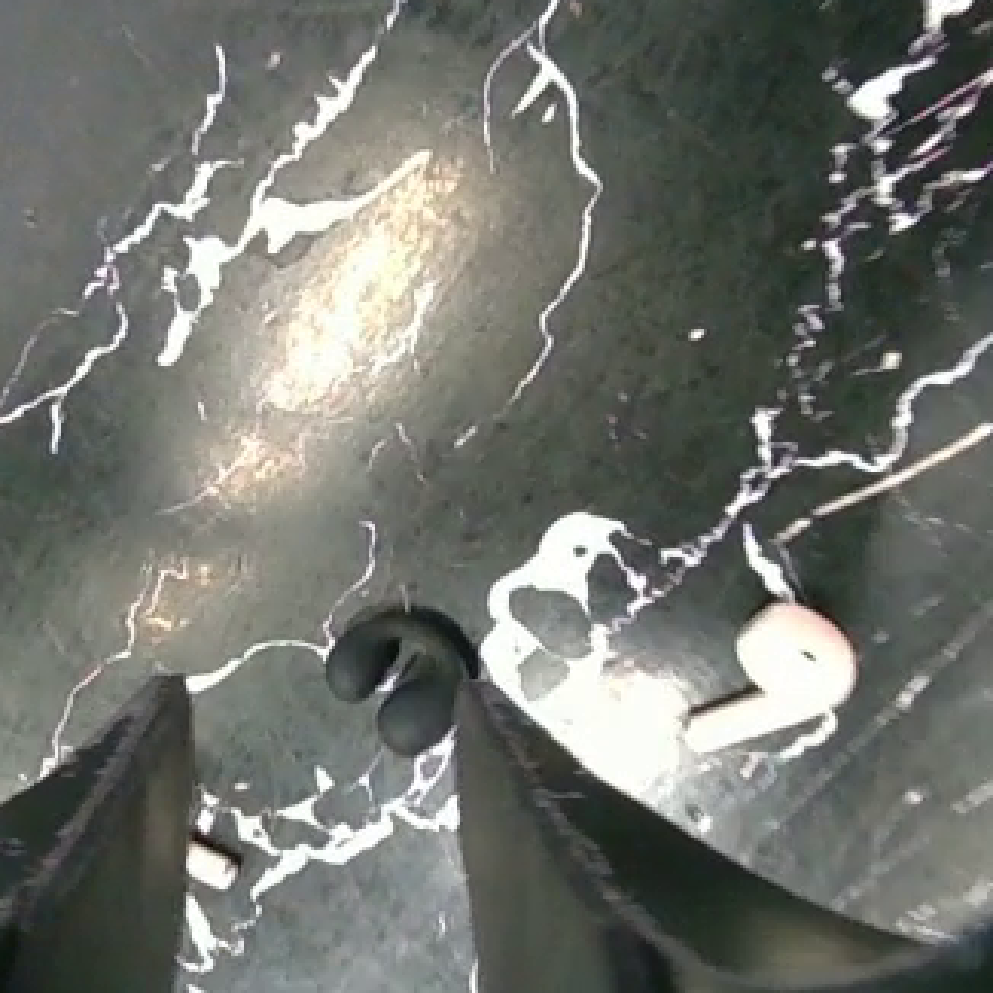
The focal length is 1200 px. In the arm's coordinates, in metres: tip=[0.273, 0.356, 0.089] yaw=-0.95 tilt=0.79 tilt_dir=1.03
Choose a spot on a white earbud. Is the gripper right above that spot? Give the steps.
White earbud: at (799, 662)
Spot straight below the gripper: (476, 588)
Offset right in the picture: about 0.056 m
Offset up in the picture: about -0.006 m
Picture right, in the arm's axes = (cos(yaw), sin(yaw)) = (cos(-0.95), sin(-0.95)) = (0.582, -0.813)
Picture up, in the arm's axes = (-sin(yaw), cos(yaw)) = (0.813, 0.582)
Move = offset right * picture right + offset up * picture up = 0.056 * (0.582, -0.813) + (-0.006) * (0.813, 0.582) = (0.028, -0.049) m
Goal = tip + move = (0.273, 0.356) + (0.028, -0.049) = (0.301, 0.307) m
Length of the move = sqrt(0.028^2 + (-0.049)^2) = 0.056 m
Lined up (within 0.02 m)? 0.056 >= 0.02, so no
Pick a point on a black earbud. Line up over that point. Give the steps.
Black earbud: at (415, 641)
Spot straight below the gripper: (476, 588)
Offset right in the picture: about -0.011 m
Offset up in the picture: about -0.010 m
Picture right, in the arm's axes = (cos(yaw), sin(yaw)) = (cos(-0.95), sin(-0.95)) = (0.582, -0.813)
Picture up, in the arm's axes = (-sin(yaw), cos(yaw)) = (0.813, 0.582)
Move = offset right * picture right + offset up * picture up = -0.011 * (0.582, -0.813) + (-0.010) * (0.813, 0.582) = (-0.015, 0.003) m
Goal = tip + move = (0.273, 0.356) + (-0.015, 0.003) = (0.258, 0.359) m
Length of the move = sqrt((-0.015)^2 + 0.003^2) = 0.015 m
Lined up before moving (within 0.02 m)? 0.015 < 0.02, so yes
